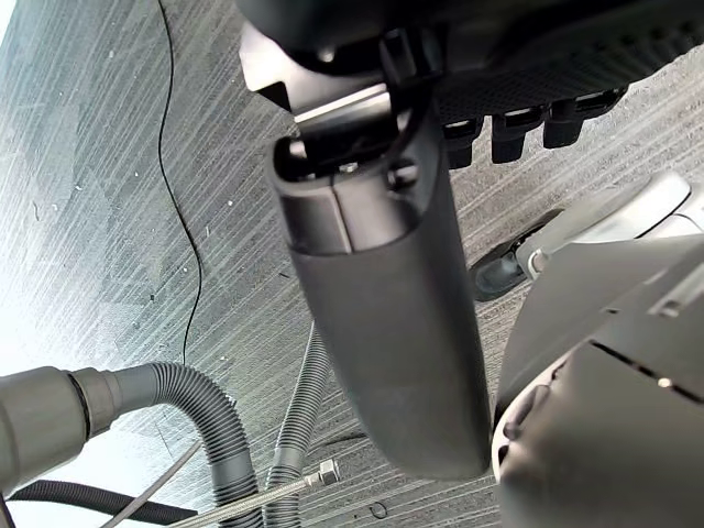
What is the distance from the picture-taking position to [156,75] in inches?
31.55

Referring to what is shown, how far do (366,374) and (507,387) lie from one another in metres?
0.048

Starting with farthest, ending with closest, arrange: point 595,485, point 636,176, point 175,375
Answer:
point 636,176, point 175,375, point 595,485

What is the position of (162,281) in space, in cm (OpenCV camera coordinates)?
(-49.9, 3.3, 84.1)

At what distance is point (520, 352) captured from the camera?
10.0 cm

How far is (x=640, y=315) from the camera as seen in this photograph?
83 mm

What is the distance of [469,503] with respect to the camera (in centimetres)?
67.3

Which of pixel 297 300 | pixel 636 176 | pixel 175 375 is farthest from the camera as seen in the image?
pixel 297 300

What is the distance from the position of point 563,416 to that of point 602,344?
0.021m

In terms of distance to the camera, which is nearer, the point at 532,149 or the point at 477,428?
the point at 477,428

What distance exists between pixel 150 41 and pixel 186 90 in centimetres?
16.7

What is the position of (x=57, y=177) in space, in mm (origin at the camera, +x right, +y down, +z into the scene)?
(-824, -246, 899)

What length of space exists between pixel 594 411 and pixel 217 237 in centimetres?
82.7

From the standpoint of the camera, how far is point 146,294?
85.6cm

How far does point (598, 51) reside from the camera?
2.17 inches

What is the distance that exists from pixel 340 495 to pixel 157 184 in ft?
2.798

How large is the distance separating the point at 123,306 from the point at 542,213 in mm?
1007

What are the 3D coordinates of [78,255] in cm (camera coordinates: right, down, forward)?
(-76.4, -3.3, 90.1)

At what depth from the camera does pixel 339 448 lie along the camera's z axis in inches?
29.29

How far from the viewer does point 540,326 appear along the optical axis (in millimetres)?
107

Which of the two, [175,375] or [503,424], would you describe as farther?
[175,375]

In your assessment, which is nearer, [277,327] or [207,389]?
[207,389]

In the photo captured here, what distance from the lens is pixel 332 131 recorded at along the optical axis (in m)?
0.052
